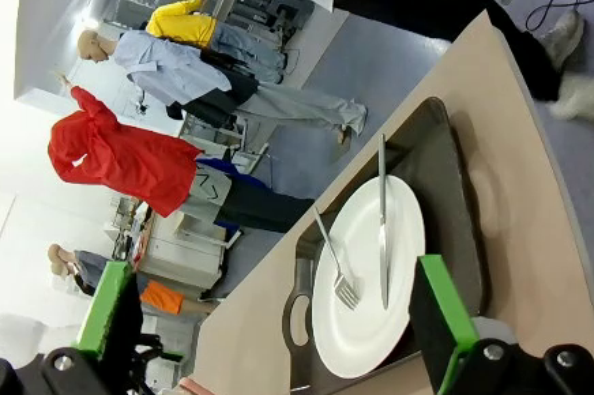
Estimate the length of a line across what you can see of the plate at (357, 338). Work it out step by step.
True span ≈ 25.7 cm
Edge pixels: (343, 376), (390, 175)
Span in pixels = √((390 - 343)² + (376 - 175)²) = 206 px
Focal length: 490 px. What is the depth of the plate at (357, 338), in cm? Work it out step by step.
Distance from the camera = focal length × true span / span in pixels = 490 × 25.7 / 206 = 61.1 cm
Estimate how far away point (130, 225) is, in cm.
467.2
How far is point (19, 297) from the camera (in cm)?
418.4
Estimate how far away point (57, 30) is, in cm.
477.0
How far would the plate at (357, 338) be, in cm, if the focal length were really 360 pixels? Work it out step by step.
Distance from the camera = focal length × true span / span in pixels = 360 × 25.7 / 206 = 44.9 cm
